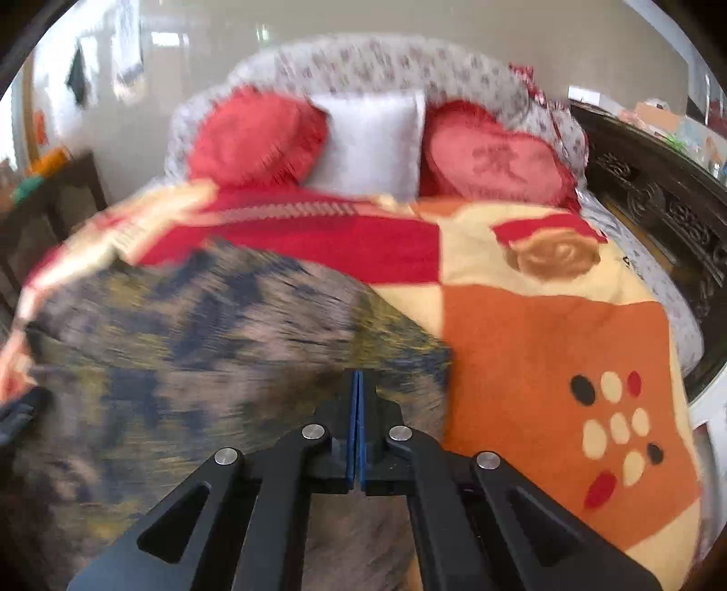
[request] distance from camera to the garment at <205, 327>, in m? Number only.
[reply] 0.157
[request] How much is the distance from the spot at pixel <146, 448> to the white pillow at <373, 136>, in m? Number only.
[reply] 0.619
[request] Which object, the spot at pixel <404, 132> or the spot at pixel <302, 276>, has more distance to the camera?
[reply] spot at pixel <404, 132>
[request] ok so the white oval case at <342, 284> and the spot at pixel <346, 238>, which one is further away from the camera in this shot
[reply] can't see any white oval case
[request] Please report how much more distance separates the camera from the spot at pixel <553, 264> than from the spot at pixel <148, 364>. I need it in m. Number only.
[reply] 0.115
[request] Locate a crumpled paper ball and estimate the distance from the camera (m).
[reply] no crumpled paper ball in this image
